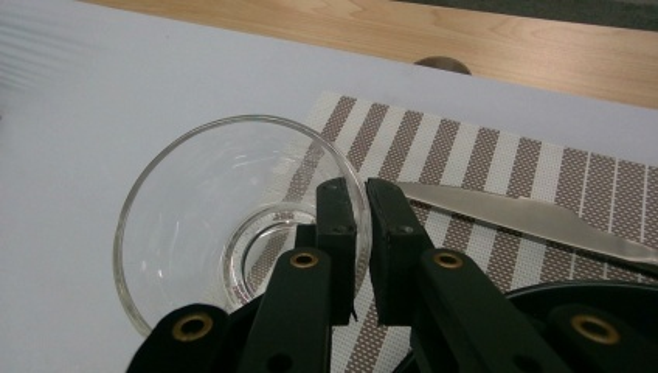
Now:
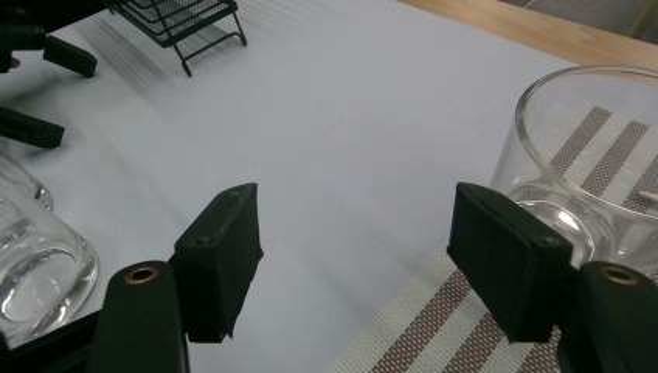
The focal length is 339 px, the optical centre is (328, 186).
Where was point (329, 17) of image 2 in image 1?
[92, 57]
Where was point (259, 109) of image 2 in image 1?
[15, 197]
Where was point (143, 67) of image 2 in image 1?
out of view
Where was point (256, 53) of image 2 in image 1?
[12, 124]
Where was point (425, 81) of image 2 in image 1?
[188, 110]
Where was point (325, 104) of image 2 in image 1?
[86, 170]
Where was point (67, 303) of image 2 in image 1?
out of view
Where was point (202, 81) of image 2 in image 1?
out of view
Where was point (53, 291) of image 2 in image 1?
out of view
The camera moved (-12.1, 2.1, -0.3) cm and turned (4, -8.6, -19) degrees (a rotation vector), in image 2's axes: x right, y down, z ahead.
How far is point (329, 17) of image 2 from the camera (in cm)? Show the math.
Same point in image 1: (92, 57)
Lens distortion: small
Without the rotation = (92, 57) rotated by (-4, 8.6, 19) degrees = (209, 37)
Shift in x = 209 − 329 = -120 px
Pixels from centre = 209 − 328 = -119 px
Depth = (focal length × move right − pixels from centre × move ahead) / shift = (339 × (-12.1) − (-119) × (-0.3)) / (-120) = (-4101.9 − 35.7) / (-120) = -4137.6 / (-120) = 34.5 cm
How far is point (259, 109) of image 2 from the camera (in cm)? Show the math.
Same point in image 1: (15, 197)
Lens distortion: small
Without the rotation = (15, 197) rotated by (-4, 8.6, 19) degrees = (107, 135)
Shift in x = 107 − 259 = -152 px
Pixels from centre = 107 − 328 = -221 px
Depth = (focal length × move right − pixels from centre × move ahead) / shift = (339 × (-12.1) − (-221) × (-0.3)) / (-152) = (-4101.9 − 66.3) / (-152) = -4168.2 / (-152) = 27.4 cm
